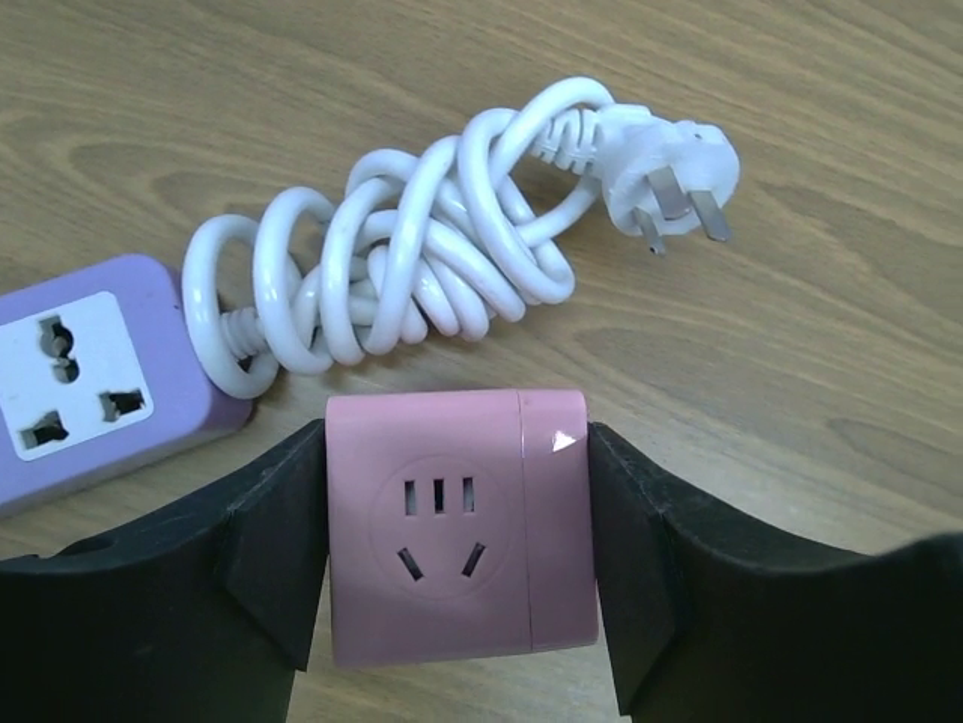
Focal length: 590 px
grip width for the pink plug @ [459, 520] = 57 millimetres
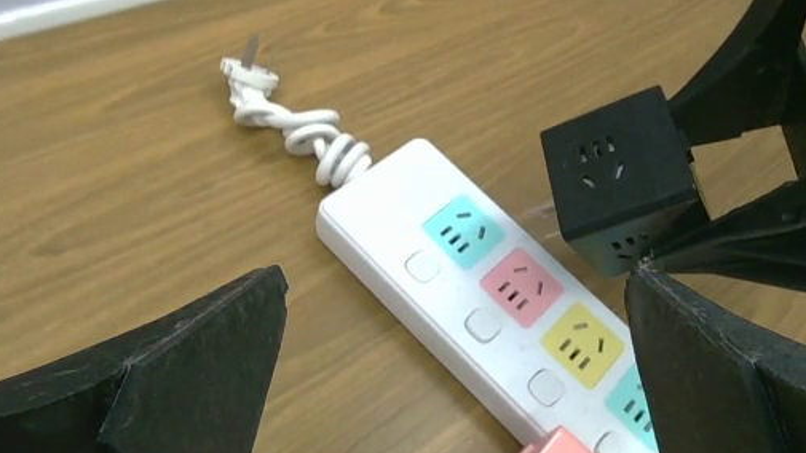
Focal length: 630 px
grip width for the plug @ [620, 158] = 58 millimetres
